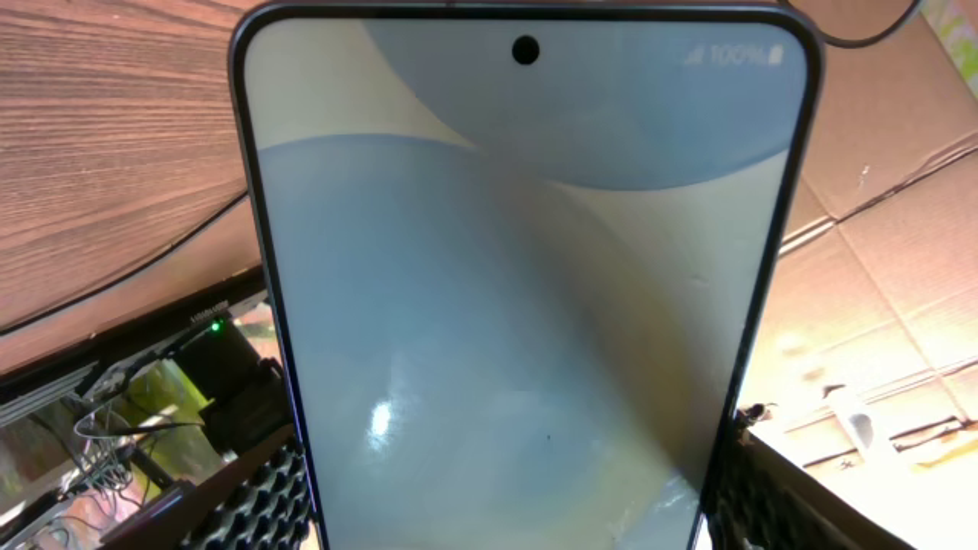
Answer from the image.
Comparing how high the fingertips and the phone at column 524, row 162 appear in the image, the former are lower.
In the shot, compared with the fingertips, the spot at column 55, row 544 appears lower.
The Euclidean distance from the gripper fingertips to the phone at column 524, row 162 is 5.6 cm.
